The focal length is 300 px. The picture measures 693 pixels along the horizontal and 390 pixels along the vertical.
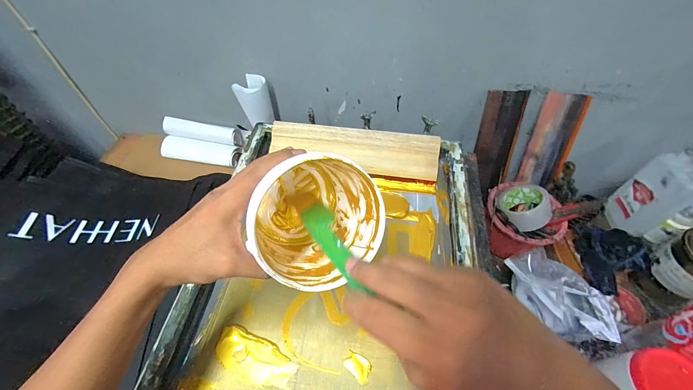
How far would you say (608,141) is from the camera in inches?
28.69

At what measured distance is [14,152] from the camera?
2.610ft

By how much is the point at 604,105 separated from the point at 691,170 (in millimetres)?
200

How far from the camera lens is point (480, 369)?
150mm

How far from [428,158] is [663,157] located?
509 millimetres

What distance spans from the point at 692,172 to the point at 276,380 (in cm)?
85.6

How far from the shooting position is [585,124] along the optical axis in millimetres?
703

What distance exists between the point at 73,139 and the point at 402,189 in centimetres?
115.6

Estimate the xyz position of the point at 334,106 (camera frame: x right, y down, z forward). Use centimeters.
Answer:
(-3.1, -23.0, 76.9)

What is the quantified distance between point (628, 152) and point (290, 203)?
2.856 ft

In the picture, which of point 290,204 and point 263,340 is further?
point 263,340

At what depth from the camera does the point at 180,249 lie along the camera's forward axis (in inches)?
10.25

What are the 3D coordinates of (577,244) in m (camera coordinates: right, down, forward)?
(0.534, 0.113, 0.683)

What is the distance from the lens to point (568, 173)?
25.64 inches

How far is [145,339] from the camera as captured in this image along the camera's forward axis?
0.483m

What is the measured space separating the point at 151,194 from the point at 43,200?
213 millimetres

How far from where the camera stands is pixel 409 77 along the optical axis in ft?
2.282

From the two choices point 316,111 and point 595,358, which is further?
point 316,111

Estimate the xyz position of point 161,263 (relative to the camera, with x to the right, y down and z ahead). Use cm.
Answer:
(-16.1, 5.9, 25.7)

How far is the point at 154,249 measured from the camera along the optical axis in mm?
263

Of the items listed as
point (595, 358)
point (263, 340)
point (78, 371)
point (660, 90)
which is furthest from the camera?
point (660, 90)

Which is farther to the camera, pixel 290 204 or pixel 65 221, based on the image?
pixel 65 221

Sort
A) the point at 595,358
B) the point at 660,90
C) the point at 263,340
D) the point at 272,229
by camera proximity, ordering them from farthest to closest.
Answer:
1. the point at 660,90
2. the point at 595,358
3. the point at 263,340
4. the point at 272,229
